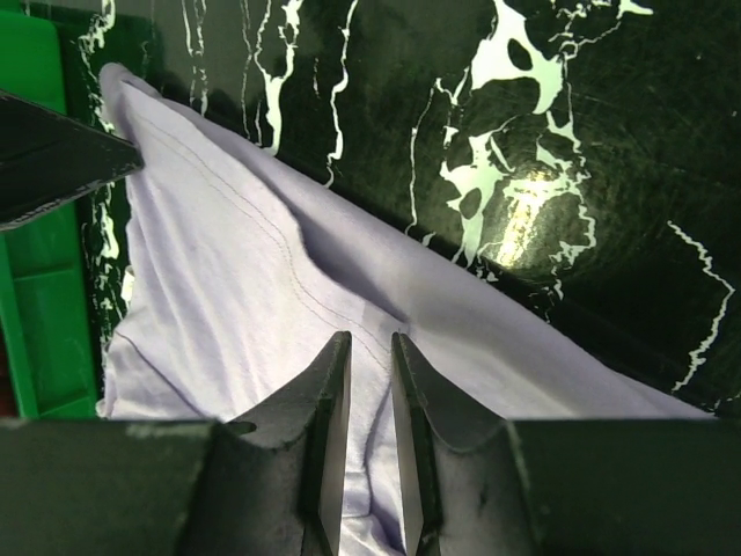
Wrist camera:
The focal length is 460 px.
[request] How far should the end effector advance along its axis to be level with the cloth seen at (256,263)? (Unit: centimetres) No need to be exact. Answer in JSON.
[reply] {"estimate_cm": 5}
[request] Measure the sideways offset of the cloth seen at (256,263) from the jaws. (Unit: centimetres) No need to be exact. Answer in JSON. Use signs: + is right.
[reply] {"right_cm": -5}
